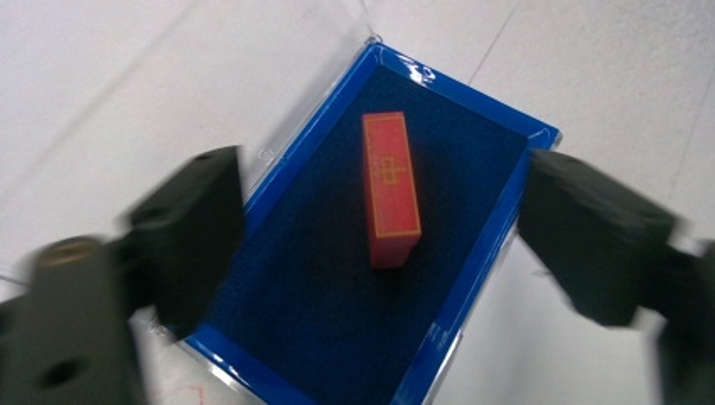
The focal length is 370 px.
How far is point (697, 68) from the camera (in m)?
0.17
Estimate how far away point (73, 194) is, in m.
0.15
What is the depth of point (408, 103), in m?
0.14
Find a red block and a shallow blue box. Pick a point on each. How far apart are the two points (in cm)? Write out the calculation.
Red block: at (390, 198), depth: about 9.6 cm
Shallow blue box: at (326, 331), depth: about 11.5 cm
Gap across the image: about 4.6 cm
Depth gap = 11.5 - 9.6 = 1.9 cm
Straight-line distance = sqrt(gap across the image^2 + depth gap^2) = sqrt(4.6^2 + 1.9^2) = 5.0 cm
